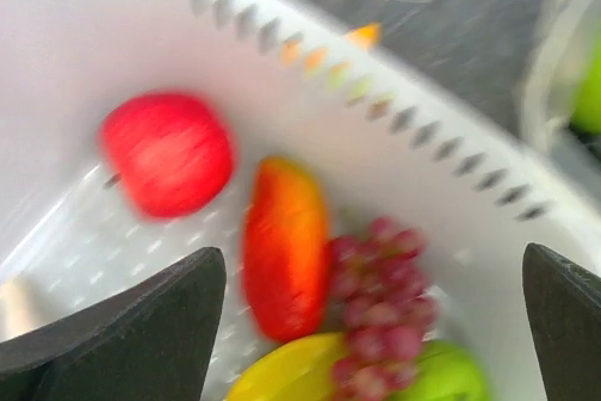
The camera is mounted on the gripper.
Teleop check — nudging the hand 20cm forward, would it still be short of the fruit located at (165,139)?
1. No 2. Yes
=> 1. No
What's the horizontal offset of the fruit located at (165,139) from the tool tip in this view?
1. 11.2cm to the left 2. 11.2cm to the right
=> 1. 11.2cm to the left
